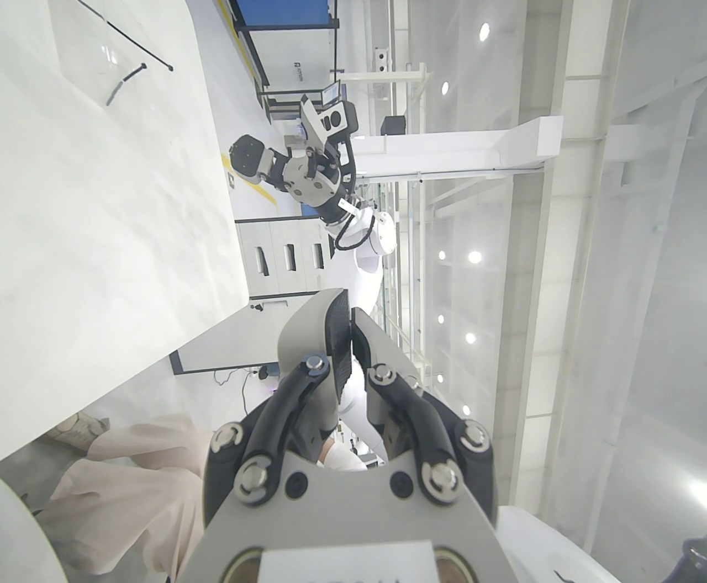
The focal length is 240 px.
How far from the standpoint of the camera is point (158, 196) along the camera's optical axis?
33.6cm

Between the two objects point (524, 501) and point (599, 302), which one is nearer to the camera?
point (599, 302)

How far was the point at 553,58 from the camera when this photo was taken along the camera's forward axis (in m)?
2.30

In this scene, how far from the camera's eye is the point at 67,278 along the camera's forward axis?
0.21 m

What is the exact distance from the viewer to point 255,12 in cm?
177.3

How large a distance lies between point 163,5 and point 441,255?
3.90 m

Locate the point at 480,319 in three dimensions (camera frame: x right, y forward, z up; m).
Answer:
(1.785, 3.199, -0.349)

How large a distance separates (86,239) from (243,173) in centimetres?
18.1

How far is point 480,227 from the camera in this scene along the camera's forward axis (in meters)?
3.09

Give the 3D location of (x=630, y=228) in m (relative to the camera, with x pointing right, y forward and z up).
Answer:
(2.391, 2.037, 0.540)

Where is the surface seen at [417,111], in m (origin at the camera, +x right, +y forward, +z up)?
(1.053, 3.507, 2.605)

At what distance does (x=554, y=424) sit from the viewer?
2.75 meters

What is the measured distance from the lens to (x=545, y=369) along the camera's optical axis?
264.0cm

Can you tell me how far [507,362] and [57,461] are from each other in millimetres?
3545

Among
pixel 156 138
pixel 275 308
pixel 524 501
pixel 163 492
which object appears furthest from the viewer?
pixel 524 501

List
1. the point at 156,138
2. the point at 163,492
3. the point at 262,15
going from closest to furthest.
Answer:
the point at 156,138
the point at 163,492
the point at 262,15

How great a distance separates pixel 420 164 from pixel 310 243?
2.26 m

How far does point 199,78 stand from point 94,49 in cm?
24.8

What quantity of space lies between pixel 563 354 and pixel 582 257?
1031 mm

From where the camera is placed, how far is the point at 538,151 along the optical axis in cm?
217.6

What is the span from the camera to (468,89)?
2968 millimetres

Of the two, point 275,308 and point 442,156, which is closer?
point 275,308
